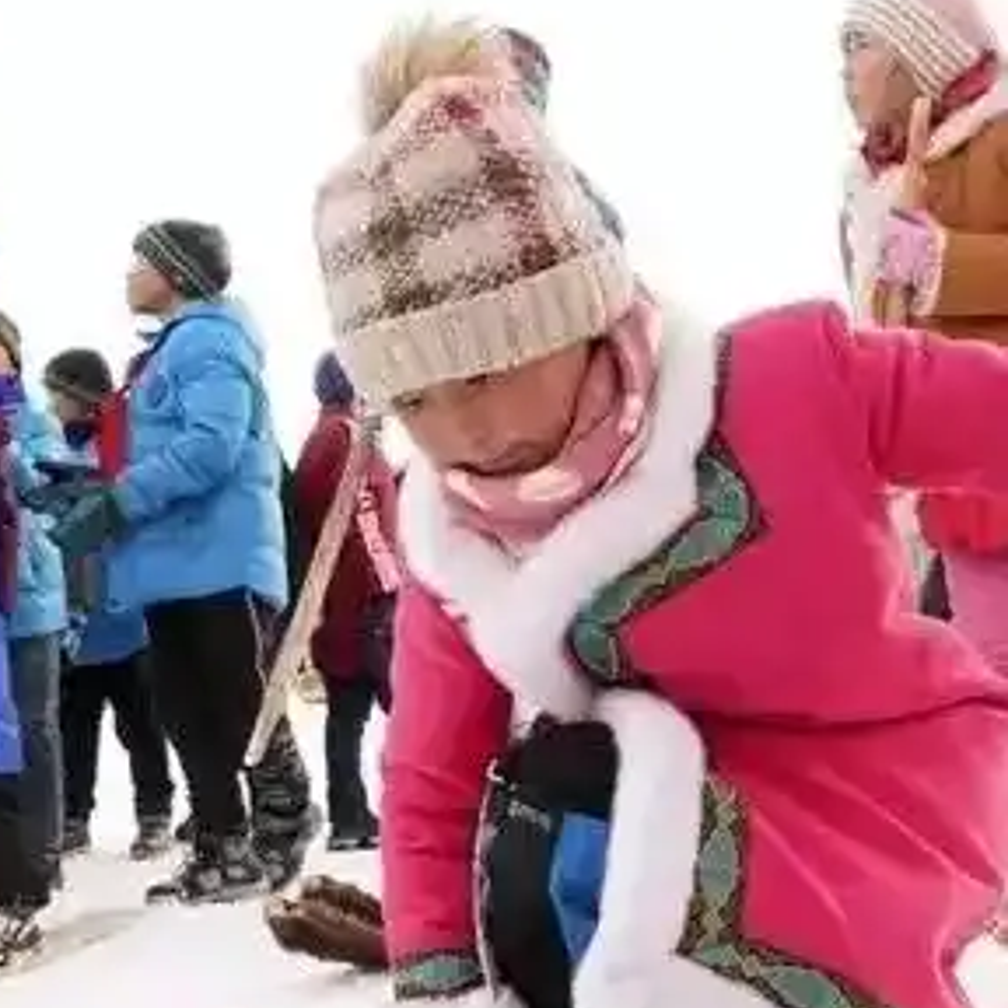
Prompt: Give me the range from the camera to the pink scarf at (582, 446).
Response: 2.98 m.

